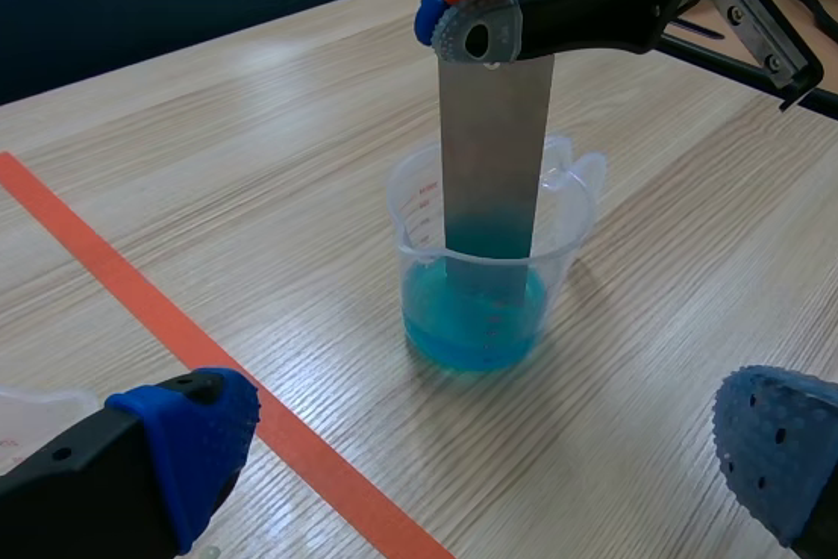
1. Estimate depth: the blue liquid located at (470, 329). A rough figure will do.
11 in
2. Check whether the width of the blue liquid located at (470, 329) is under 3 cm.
no
